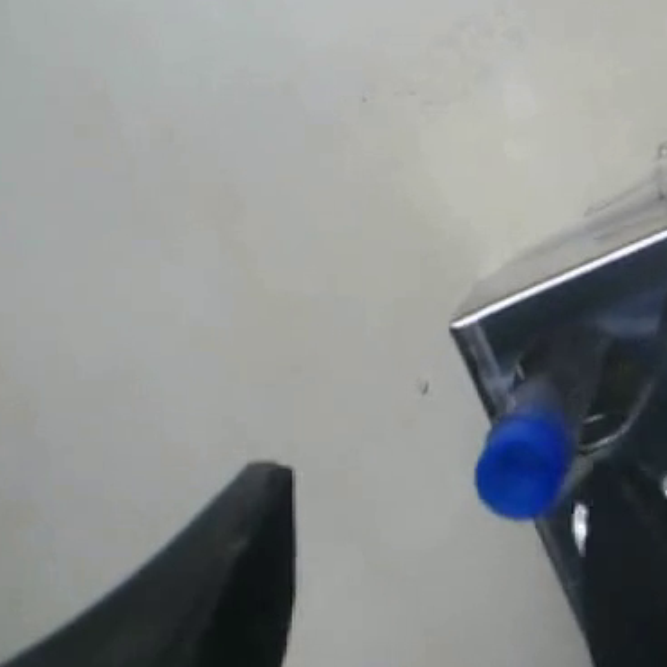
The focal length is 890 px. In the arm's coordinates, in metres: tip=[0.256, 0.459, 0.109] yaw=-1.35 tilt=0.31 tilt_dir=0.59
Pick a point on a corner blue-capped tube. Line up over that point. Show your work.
Corner blue-capped tube: pixel (521, 462)
Where the gripper would land: (486, 383)
Offset right in the picture ~ 0.011 m
Offset up in the picture ~ 0.011 m (measured in the arm's xy plane; from this camera angle, the point appears below the landing spot)
Picture right, in the arm's axes = (cos(yaw), sin(yaw)) = (cos(-1.35), sin(-1.35)) = (0.219, -0.976)
Picture up, in the arm's axes = (-sin(yaw), cos(yaw)) = (0.976, 0.219)
Move = offset right * picture right + offset up * picture up = 0.011 * (0.219, -0.976) + 0.011 * (0.976, 0.219) = (0.013, -0.008) m
Goal = tip + move = (0.256, 0.459) + (0.013, -0.008) = (0.269, 0.451) m
Distance to move = sqrt(0.013**2 + (-0.008)**2) = 0.015 m
Already lined up (within 0.02 m)? 0.015 < 0.02, so yes
